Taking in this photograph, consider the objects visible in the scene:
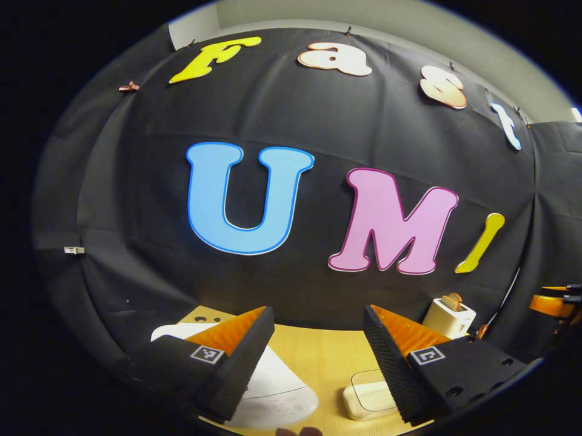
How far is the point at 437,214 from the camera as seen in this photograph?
42.9 centimetres

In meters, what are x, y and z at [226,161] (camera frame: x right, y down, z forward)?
(-0.164, -0.159, 0.449)

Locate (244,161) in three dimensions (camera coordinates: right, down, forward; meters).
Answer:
(-0.118, -0.157, 0.450)

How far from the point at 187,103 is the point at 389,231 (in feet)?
2.377

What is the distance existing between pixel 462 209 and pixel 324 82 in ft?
1.943

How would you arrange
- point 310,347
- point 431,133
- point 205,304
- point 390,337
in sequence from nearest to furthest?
point 390,337
point 431,133
point 310,347
point 205,304

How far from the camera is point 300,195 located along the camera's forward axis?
456mm

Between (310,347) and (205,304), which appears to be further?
(205,304)

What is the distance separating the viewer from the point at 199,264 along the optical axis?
51.8cm

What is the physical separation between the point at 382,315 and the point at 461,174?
574mm

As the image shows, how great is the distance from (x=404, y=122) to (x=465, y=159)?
0.236 m

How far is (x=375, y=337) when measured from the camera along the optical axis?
87 mm

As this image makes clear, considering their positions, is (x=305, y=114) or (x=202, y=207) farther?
(x=202, y=207)

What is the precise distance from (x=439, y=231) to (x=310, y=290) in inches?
16.77

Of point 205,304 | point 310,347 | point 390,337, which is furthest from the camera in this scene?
point 205,304

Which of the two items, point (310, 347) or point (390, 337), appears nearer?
point (390, 337)

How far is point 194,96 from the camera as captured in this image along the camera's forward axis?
0.426 m

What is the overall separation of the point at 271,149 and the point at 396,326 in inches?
17.82

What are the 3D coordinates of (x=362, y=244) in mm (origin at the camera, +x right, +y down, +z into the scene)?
(180, 76, 466)

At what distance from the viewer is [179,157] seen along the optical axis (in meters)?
0.455

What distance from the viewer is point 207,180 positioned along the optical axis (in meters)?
0.459

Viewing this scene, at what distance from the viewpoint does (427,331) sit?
0.069 metres

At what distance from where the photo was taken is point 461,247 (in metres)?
0.438
